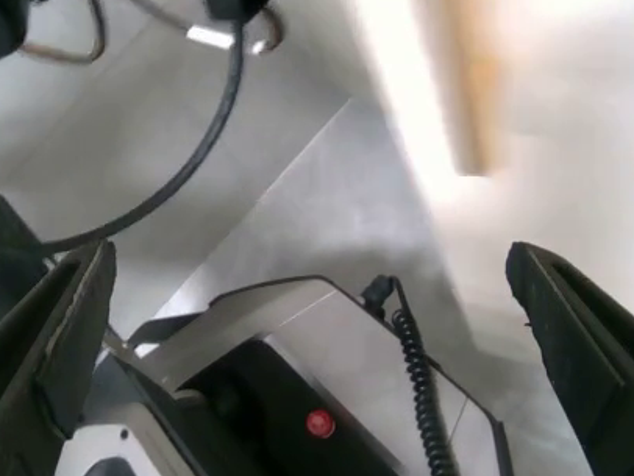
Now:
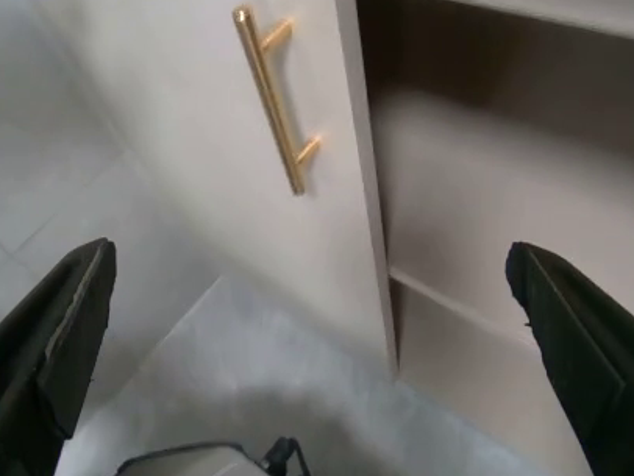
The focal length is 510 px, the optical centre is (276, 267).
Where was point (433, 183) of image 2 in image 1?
out of view
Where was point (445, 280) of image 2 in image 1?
out of view
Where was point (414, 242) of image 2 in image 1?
out of view
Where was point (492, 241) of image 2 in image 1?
out of view
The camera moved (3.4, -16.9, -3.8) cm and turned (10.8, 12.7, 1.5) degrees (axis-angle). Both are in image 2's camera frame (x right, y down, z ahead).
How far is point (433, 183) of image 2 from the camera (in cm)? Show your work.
Same point in image 1: out of view, so can't triangulate
Depth ≈ 50.2 cm
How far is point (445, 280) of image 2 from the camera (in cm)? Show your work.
Same point in image 1: out of view, so can't triangulate
Depth ≈ 46.3 cm
